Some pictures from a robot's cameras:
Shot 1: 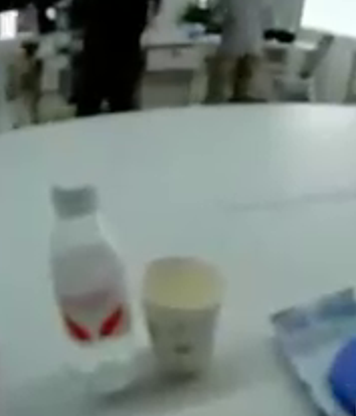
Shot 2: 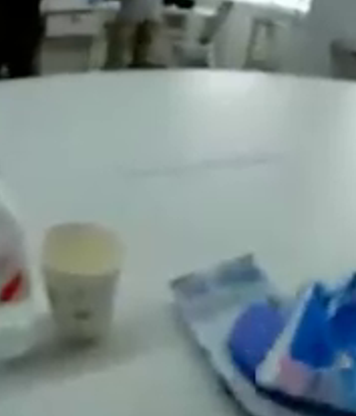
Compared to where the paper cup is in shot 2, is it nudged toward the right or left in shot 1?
right
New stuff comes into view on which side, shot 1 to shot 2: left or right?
right
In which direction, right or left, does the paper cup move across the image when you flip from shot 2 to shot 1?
right
